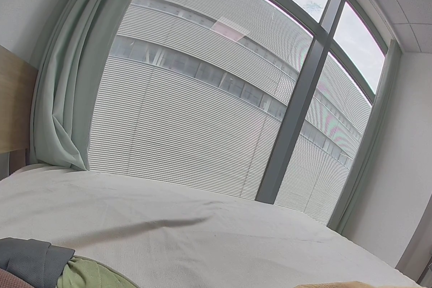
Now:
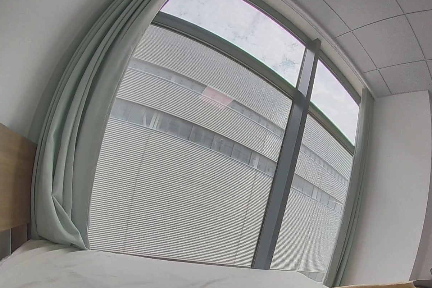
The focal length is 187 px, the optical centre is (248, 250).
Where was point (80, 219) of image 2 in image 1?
[80, 141]
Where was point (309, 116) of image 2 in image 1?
[329, 55]
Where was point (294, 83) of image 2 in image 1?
[317, 19]
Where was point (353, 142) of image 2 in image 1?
[374, 90]
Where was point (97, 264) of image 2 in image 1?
[97, 180]
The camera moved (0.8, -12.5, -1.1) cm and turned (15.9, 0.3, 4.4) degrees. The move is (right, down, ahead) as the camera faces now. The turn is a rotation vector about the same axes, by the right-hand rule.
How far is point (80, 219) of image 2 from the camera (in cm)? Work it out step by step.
Same point in image 1: (80, 141)
Lens distortion: too large to triangulate
Estimated depth ≈ 74.0 cm
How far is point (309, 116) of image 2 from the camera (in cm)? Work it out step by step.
Same point in image 1: (329, 55)
Lens distortion: too large to triangulate
Estimated depth ≈ 155.5 cm
